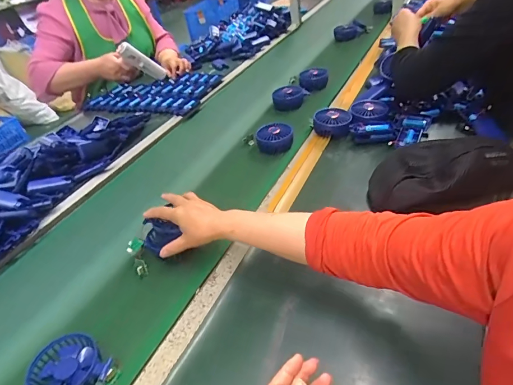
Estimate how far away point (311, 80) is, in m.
1.08
